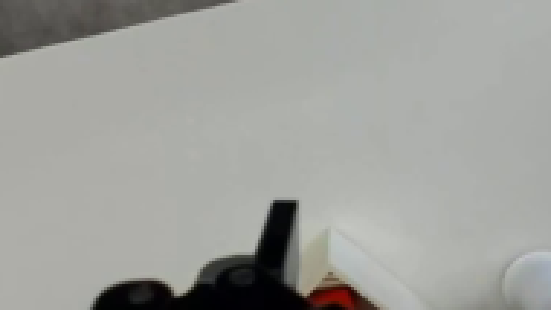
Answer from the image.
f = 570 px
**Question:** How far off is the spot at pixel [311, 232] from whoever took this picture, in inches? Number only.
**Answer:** 15.4

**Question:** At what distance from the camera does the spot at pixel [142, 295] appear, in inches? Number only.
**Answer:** 4.3

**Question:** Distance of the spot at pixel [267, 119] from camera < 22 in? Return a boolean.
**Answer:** true

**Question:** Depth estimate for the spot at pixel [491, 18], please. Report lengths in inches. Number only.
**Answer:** 14.0

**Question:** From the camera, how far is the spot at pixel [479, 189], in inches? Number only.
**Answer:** 14.8

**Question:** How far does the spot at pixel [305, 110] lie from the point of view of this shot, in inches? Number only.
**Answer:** 14.9

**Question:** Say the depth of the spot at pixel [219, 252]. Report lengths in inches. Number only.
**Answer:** 15.8

